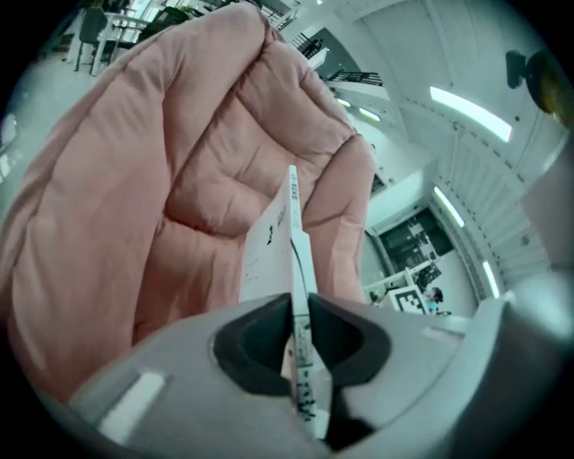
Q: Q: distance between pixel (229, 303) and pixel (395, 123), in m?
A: 4.66 metres
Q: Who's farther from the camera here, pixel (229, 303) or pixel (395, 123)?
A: pixel (395, 123)
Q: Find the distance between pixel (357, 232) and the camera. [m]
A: 0.37 metres
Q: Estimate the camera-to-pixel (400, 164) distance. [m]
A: 2.63 metres
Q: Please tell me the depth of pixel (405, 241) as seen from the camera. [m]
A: 4.08 metres
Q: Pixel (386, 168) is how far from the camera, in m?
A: 2.88 metres
